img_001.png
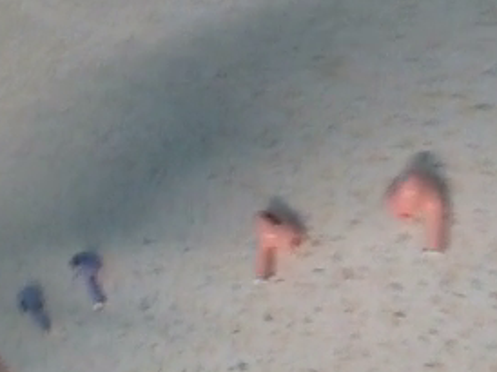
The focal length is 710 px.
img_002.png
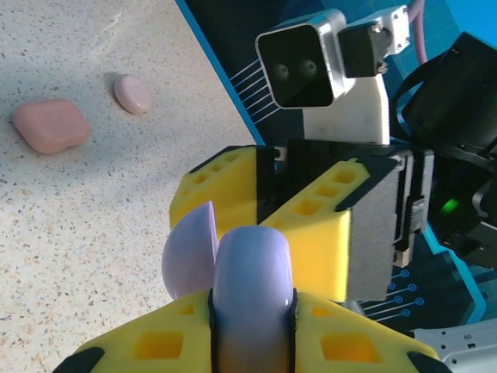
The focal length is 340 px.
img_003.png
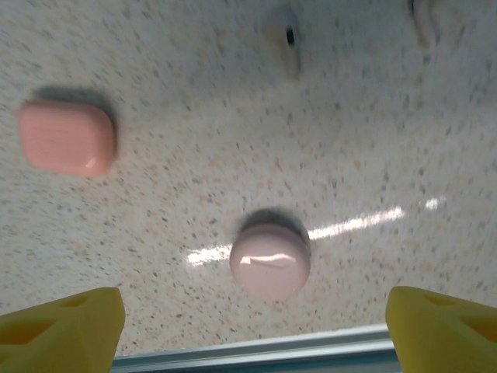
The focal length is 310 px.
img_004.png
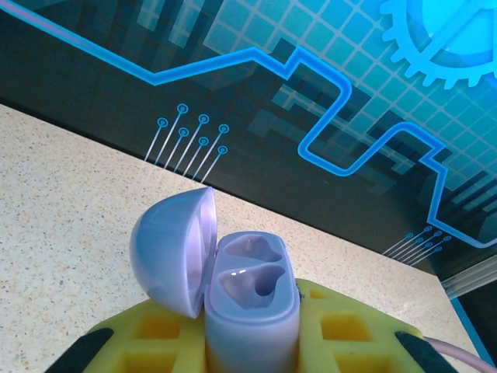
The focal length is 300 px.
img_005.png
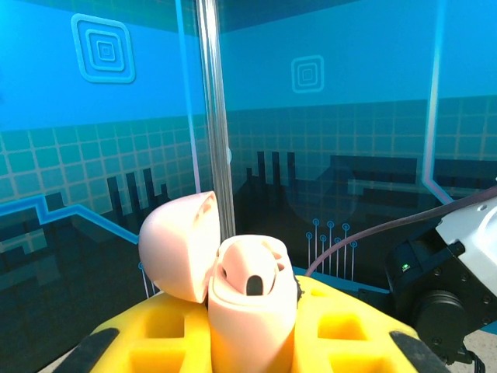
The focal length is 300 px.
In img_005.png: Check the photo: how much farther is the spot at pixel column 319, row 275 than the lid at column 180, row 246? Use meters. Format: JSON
{"value_m": 0.692}
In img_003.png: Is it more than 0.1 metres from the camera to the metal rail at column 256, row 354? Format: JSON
{"value": true}
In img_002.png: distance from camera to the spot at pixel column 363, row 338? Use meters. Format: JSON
{"value_m": 0.069}
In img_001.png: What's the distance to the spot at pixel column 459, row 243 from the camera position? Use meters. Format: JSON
{"value_m": 0.268}
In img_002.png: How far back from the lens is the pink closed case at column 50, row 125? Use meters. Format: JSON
{"value_m": 0.279}
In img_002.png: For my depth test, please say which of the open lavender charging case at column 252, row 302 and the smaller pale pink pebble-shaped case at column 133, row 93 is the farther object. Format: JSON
{"value": "smaller pale pink pebble-shaped case"}
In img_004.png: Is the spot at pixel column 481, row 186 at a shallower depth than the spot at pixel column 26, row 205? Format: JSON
{"value": false}
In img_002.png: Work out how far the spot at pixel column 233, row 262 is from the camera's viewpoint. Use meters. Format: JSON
{"value_m": 0.080}
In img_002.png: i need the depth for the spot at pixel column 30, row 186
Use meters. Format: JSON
{"value_m": 0.264}
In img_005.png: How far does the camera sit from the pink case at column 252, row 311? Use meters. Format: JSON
{"value_m": 0.063}
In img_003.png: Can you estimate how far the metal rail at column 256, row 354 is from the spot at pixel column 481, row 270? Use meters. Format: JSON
{"value_m": 0.157}
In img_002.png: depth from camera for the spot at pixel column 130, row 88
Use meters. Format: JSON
{"value_m": 0.392}
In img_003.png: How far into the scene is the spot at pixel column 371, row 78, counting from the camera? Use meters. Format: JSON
{"value_m": 0.155}
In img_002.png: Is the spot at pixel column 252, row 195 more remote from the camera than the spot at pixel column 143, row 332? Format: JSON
{"value": true}
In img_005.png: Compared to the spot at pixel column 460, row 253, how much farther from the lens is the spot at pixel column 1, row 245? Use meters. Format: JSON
{"value_m": 0.244}
